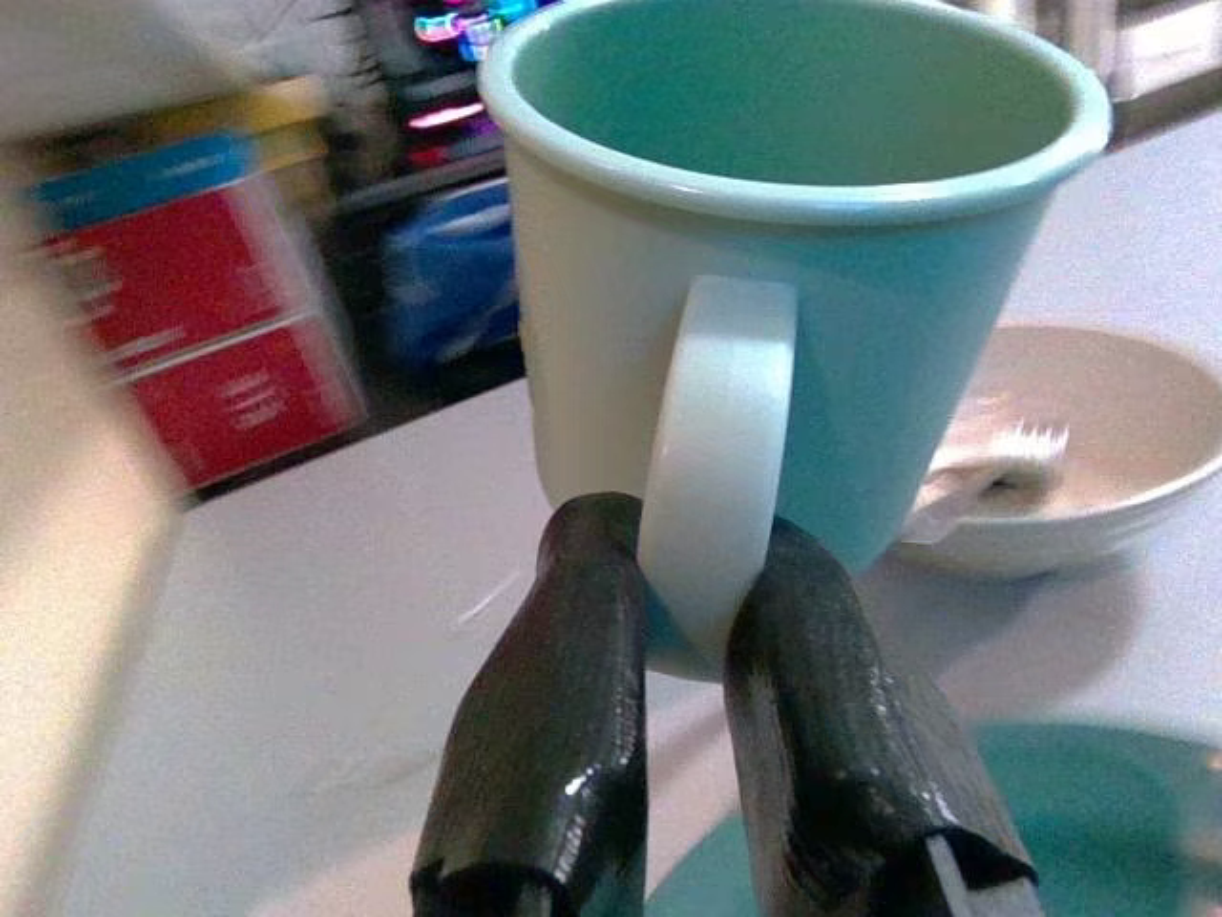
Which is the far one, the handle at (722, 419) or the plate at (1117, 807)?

The plate lies farther out.

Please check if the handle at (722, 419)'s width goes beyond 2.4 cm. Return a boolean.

False

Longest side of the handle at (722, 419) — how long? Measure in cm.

Somewhere around 4.4 cm.

